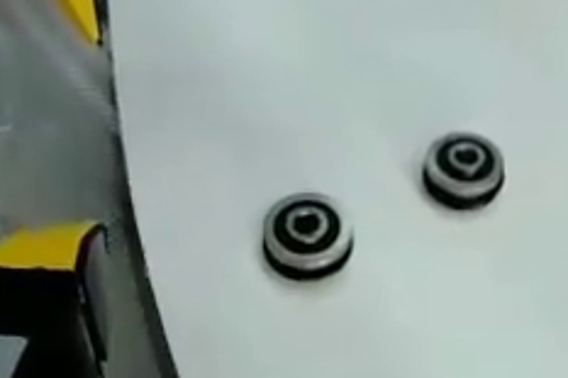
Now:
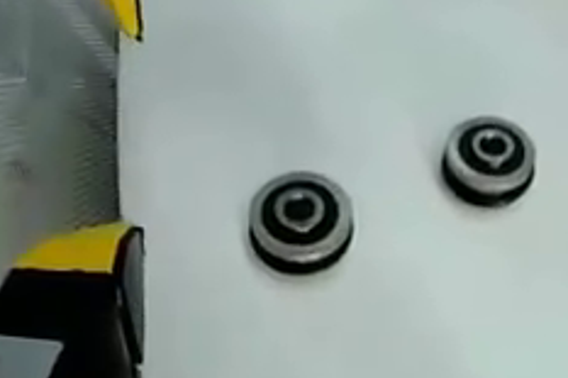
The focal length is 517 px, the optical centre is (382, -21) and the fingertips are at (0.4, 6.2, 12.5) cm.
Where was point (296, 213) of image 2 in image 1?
[304, 227]
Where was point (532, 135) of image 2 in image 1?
[499, 145]
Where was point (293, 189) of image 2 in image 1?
[300, 207]
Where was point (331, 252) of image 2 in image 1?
[336, 259]
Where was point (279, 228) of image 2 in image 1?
[290, 240]
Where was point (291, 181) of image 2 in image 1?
[297, 200]
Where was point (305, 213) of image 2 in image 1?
[312, 227]
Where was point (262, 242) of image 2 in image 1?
[275, 254]
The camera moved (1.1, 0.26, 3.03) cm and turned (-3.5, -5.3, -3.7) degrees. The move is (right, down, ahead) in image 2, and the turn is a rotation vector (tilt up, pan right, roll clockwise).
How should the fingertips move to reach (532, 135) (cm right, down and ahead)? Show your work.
Same point in image 1: (499, 145)
Lens distortion: too large to triangulate
Depth ≈ 25.2 cm
Right of the camera ≈ 7.8 cm
Down from the camera ≈ 8.1 cm
Offset = (right, down, depth) - fingertips = (7.8, 8.1, 25.2) - (0.4, 6.2, 12.5) = (7.4, 1.9, 12.7) cm
Between the fingers? no
